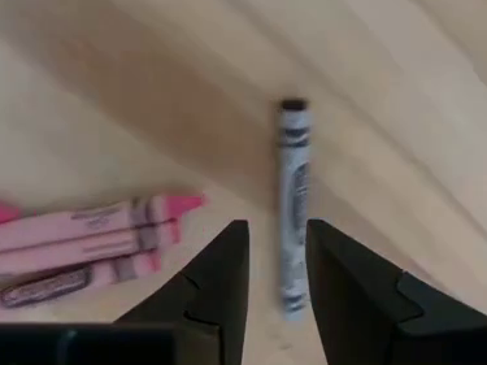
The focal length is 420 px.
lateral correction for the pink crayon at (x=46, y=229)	Left
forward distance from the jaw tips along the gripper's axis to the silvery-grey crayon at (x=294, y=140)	31 mm
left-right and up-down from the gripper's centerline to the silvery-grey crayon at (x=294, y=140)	6 mm to the right / 15 mm up
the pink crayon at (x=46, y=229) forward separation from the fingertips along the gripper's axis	12 mm
